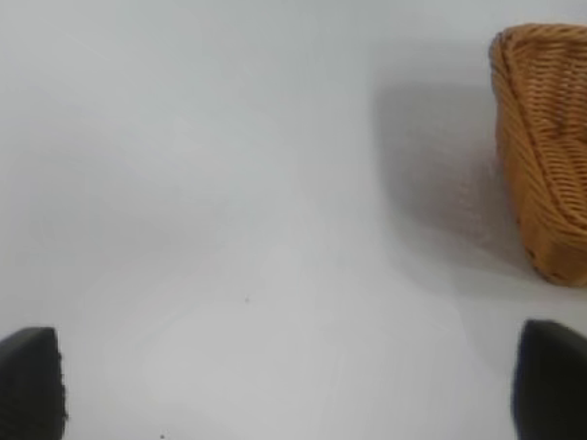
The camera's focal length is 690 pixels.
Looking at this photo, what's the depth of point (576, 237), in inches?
About 14.5 in.
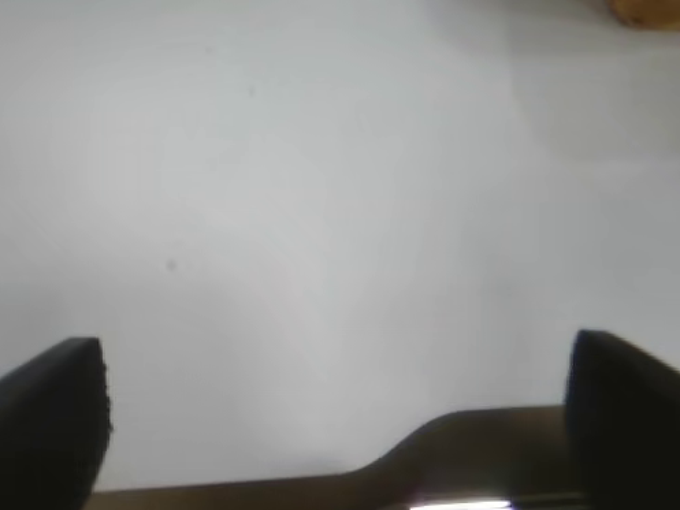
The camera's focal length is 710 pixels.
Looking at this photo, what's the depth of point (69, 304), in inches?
About 12.7 in.
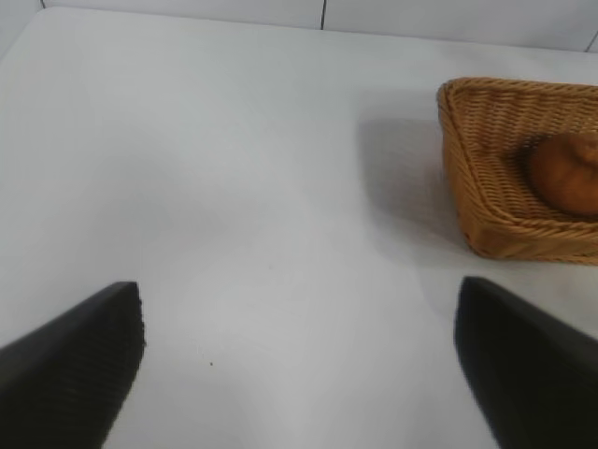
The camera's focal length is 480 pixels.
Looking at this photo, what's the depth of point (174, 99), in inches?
About 22.2 in.
